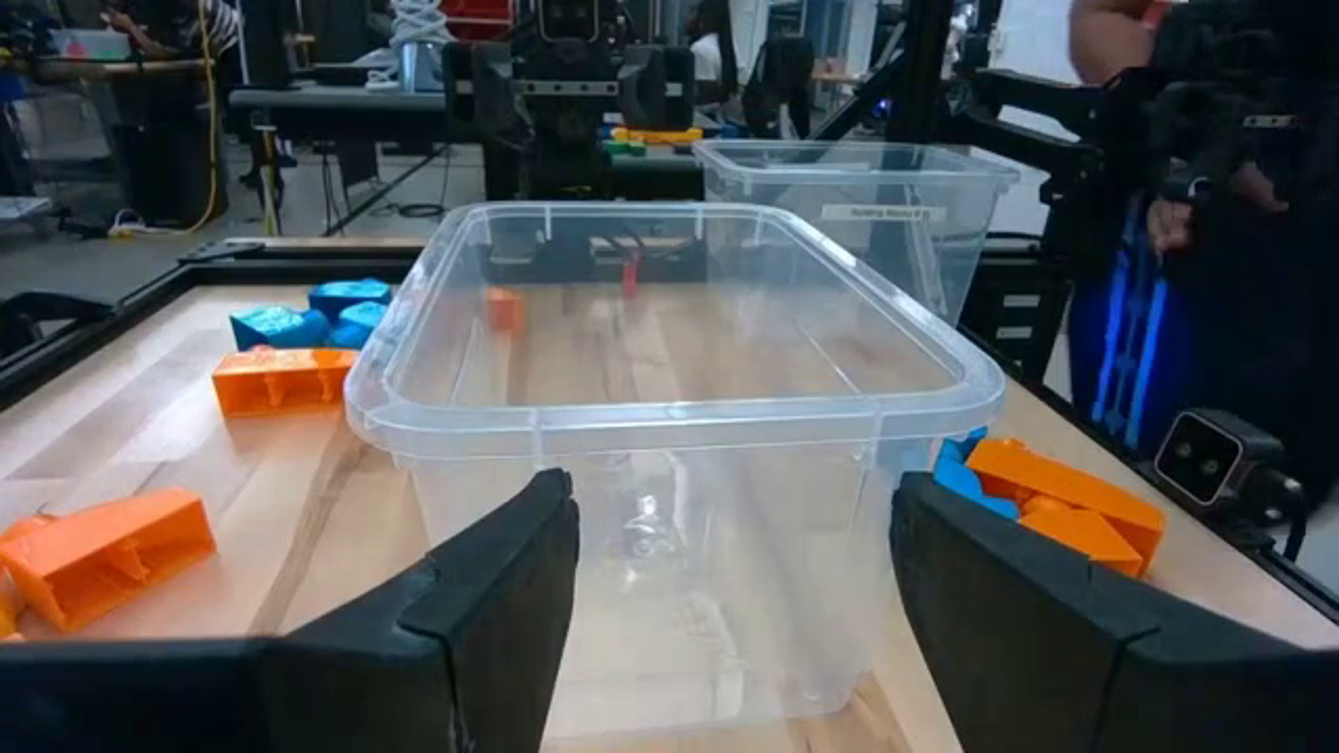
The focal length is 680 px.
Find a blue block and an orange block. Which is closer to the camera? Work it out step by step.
Blue block: pixel (281, 327), depth: about 50.8 cm
Orange block: pixel (86, 557), depth: about 28.3 cm
Comparison: 28.3 < 50.8
Answer: orange block
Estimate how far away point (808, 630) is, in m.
0.226
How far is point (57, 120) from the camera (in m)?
4.113
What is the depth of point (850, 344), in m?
0.263
